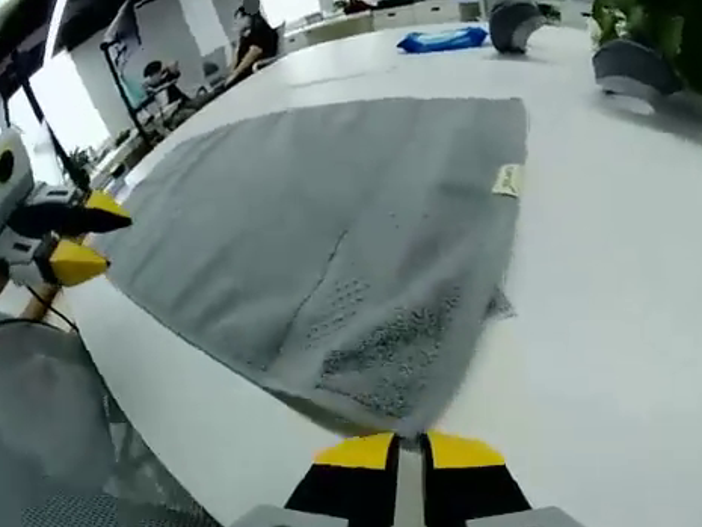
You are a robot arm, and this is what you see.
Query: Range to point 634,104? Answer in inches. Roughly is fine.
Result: Estimated at 9 inches.
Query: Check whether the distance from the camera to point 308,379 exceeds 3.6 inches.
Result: yep
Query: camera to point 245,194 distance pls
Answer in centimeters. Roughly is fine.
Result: It's roughly 30 centimeters from the lens.
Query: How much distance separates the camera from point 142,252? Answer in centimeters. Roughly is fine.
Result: That's 33 centimeters.
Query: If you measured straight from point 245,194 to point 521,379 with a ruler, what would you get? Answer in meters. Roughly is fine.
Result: I'd say 0.29 meters.
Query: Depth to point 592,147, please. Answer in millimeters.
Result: Maybe 198 millimeters.
